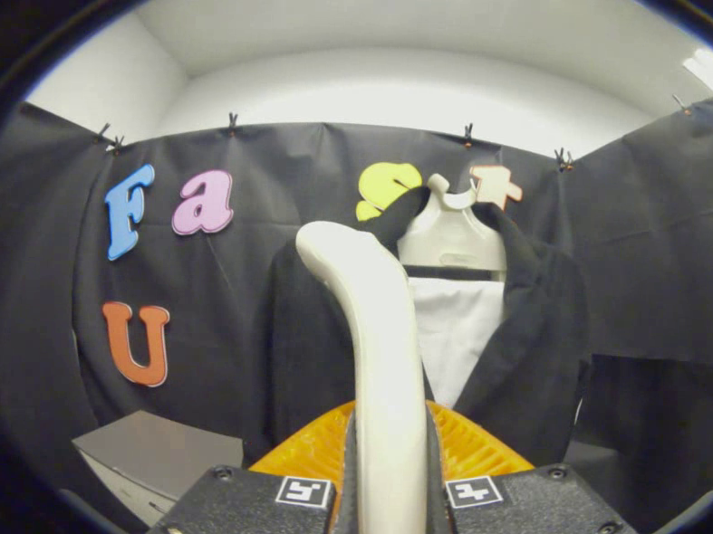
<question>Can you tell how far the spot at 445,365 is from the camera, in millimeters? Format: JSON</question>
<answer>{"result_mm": 266}</answer>
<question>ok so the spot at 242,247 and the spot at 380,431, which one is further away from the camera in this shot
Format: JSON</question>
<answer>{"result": "spot at 242,247"}</answer>
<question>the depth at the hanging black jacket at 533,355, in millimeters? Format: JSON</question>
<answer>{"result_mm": 252}</answer>
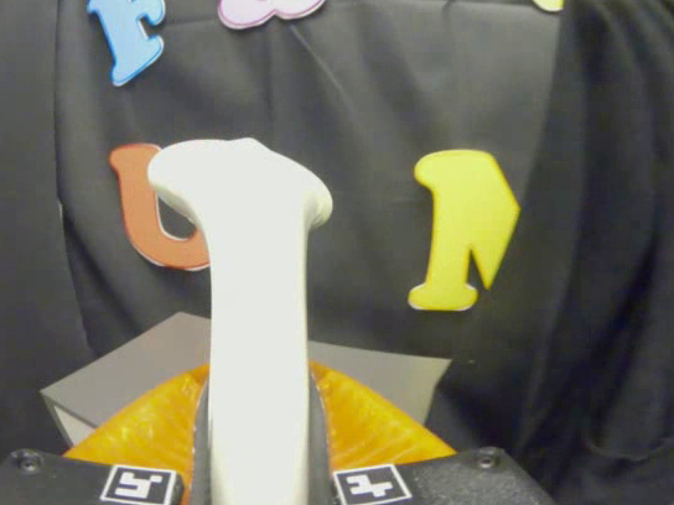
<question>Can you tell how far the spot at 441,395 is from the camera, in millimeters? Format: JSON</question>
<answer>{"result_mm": 348}</answer>
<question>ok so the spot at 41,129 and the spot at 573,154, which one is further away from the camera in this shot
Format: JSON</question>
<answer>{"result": "spot at 41,129"}</answer>
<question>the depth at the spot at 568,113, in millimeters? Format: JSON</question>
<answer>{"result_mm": 206}</answer>
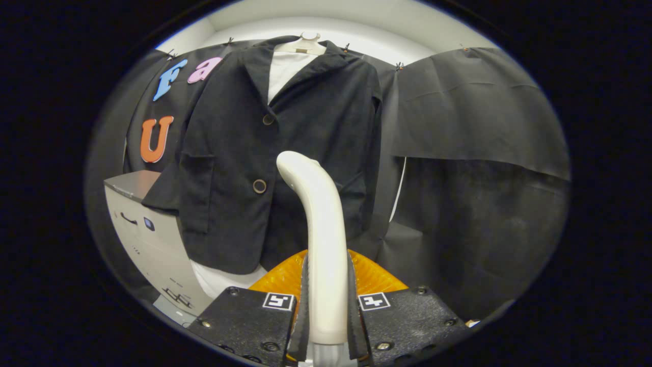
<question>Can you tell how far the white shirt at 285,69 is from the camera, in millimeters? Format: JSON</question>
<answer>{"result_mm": 244}</answer>
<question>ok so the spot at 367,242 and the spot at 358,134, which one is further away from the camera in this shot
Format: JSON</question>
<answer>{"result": "spot at 367,242"}</answer>
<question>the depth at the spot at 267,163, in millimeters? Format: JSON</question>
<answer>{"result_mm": 235}</answer>
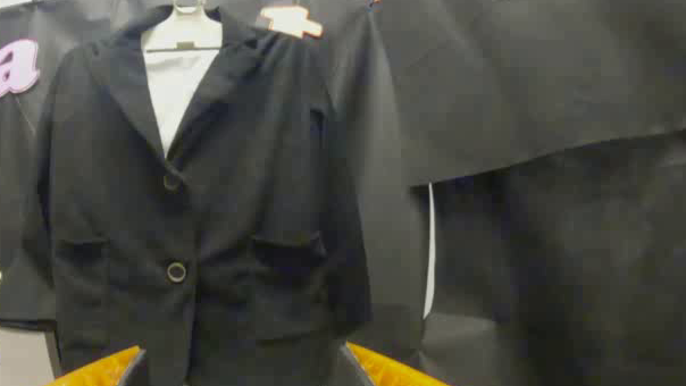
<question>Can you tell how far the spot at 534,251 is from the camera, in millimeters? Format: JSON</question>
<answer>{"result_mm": 689}</answer>
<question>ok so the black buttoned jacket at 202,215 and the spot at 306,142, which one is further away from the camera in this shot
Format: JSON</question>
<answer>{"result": "spot at 306,142"}</answer>
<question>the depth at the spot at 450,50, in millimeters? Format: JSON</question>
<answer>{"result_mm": 813}</answer>
